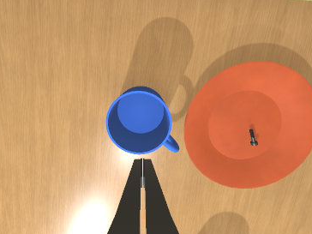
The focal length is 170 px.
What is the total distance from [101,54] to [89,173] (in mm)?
232

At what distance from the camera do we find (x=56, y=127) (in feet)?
1.030

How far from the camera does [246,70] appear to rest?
29.1 cm

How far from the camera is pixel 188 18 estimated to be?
0.281 meters

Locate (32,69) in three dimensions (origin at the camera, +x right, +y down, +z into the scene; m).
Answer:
(-0.221, -0.084, 0.285)

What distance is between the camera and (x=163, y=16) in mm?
277

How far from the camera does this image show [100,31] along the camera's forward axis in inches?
10.88

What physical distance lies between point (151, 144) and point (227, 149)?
0.526 ft

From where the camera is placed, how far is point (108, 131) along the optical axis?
23.5 cm

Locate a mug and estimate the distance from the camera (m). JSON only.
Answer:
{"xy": [140, 122], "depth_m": 0.317}

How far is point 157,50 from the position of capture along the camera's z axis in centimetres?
29.0

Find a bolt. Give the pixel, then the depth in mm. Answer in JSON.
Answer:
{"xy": [253, 138], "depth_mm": 328}

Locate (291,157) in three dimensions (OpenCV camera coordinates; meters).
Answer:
(0.239, 0.070, 0.336)

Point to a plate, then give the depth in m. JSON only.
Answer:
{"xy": [259, 110], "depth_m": 0.324}

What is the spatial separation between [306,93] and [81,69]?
1.248 ft

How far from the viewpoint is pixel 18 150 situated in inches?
12.63
